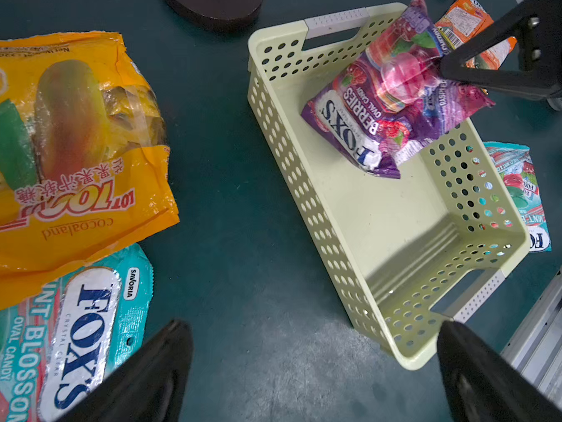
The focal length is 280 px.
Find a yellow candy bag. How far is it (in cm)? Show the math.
Location: (46, 152)
Endpoints: (42, 36), (51, 280)
Span in the image = √((51 − 42)² + (280 − 36)²) = 244 px
Physical span ≈ 16.9 cm
Depth = focal length × physical span ÷ span in the image = 280 × 16.9 ÷ 244 = 19.4 cm
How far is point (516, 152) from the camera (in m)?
0.420
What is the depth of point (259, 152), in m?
0.299
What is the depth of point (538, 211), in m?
0.408
